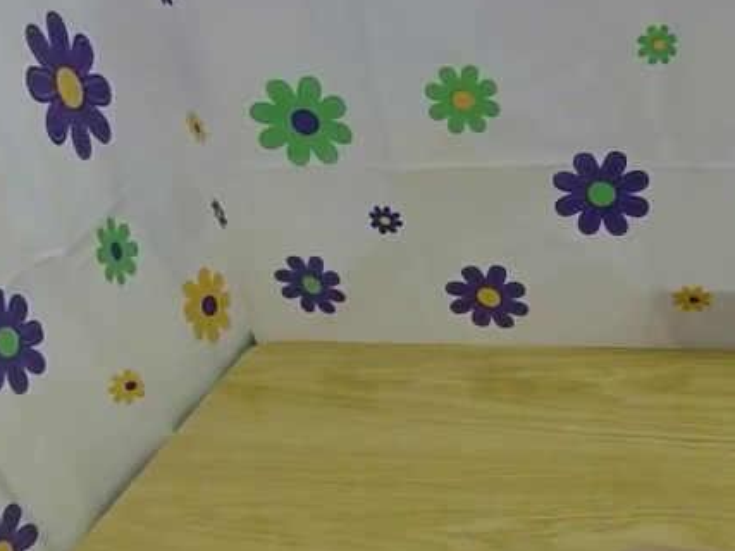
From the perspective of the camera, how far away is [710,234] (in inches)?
24.16

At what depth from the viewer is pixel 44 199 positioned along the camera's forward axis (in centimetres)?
64.5

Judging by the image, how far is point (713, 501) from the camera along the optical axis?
52.3 centimetres

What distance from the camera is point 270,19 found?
2.183 feet

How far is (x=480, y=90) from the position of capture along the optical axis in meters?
0.63

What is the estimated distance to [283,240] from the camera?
0.78 metres

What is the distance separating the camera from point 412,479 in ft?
2.01

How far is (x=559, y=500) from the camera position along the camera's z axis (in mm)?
556
